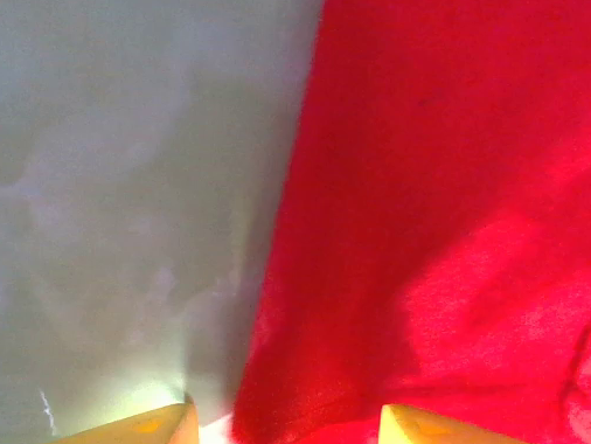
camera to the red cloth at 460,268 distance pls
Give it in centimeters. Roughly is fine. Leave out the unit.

9

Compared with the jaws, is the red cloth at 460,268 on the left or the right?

right

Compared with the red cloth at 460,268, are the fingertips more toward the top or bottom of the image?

bottom

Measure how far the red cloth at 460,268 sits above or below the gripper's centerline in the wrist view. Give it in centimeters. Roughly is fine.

up: 3

